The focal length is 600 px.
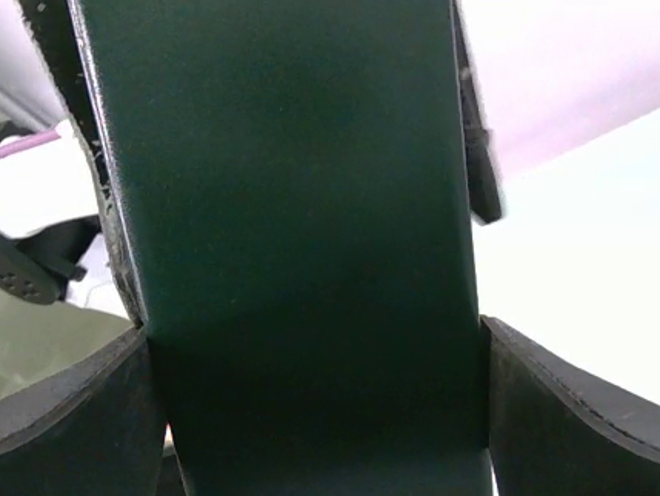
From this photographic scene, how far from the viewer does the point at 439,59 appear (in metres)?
0.117

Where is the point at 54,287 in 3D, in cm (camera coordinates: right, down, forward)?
(-21.9, 3.1, 47.6)

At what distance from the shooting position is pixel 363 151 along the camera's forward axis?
0.119 m

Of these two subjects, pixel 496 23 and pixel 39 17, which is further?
pixel 496 23

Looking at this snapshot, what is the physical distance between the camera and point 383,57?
0.379 feet

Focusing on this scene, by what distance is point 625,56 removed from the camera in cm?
64.0

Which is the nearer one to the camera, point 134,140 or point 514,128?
point 134,140

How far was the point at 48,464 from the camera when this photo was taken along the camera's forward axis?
0.259 feet

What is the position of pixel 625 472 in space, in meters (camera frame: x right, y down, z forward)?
(0.036, 0.027, 0.071)

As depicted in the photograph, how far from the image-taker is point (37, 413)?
0.280ft

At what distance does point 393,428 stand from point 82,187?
0.328m

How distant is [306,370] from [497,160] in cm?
67.2

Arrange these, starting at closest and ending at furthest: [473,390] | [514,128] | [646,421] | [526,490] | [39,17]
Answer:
1. [646,421]
2. [526,490]
3. [473,390]
4. [39,17]
5. [514,128]

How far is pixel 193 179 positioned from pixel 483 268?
59.1cm

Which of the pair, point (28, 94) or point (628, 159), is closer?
point (628, 159)

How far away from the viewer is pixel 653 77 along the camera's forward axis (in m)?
0.653

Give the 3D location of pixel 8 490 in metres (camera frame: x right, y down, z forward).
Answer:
(-0.038, 0.028, 0.069)

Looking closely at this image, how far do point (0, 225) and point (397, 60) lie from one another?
0.408 meters

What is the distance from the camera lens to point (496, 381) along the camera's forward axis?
0.126 meters

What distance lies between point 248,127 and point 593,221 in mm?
573

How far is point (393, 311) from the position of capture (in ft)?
0.418

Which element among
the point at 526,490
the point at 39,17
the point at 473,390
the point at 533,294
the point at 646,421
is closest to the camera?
the point at 646,421

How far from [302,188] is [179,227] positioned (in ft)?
0.084
